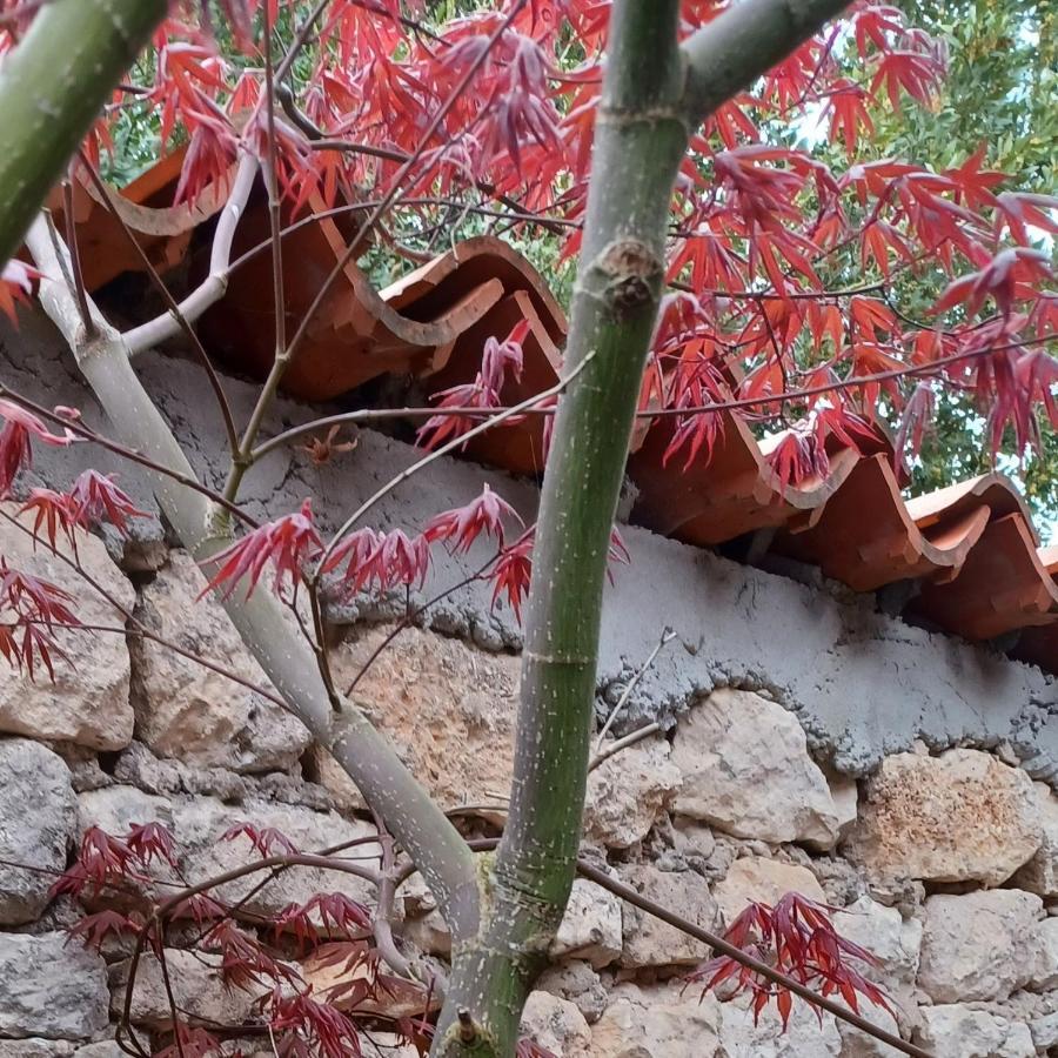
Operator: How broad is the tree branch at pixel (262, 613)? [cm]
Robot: From the image, the width of the tree branch at pixel (262, 613) is estimated at 3 centimeters.
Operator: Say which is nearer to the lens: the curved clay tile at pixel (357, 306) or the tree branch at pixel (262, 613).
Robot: Between the curved clay tile at pixel (357, 306) and the tree branch at pixel (262, 613), the lens is nearest to the tree branch.
